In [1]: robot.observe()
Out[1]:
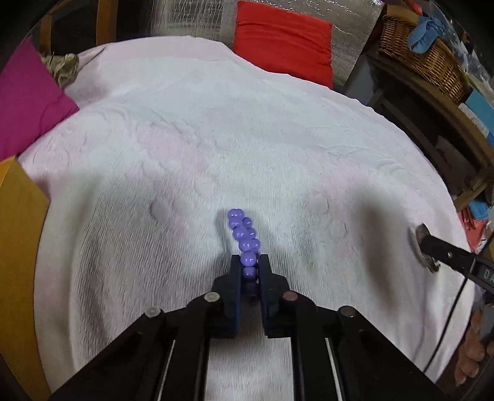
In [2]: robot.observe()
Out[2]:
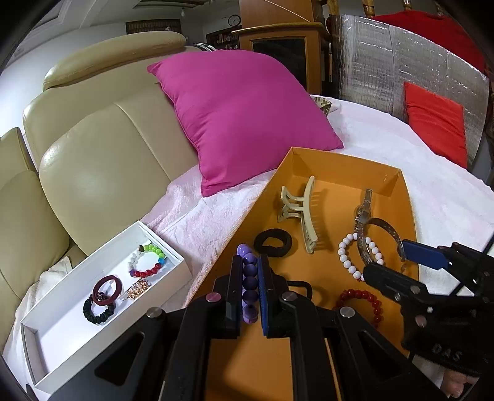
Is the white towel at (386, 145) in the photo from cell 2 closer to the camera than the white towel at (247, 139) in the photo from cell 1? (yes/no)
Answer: No
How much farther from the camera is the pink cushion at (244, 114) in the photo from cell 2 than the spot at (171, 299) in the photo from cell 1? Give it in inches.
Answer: 8.0
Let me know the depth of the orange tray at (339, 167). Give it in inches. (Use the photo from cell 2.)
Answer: 11.2
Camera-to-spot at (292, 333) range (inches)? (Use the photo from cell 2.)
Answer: 2.5
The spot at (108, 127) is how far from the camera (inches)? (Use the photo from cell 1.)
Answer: 6.4
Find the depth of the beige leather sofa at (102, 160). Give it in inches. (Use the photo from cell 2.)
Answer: 10.6
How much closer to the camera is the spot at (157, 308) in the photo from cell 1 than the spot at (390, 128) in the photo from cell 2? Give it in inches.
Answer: 15.0
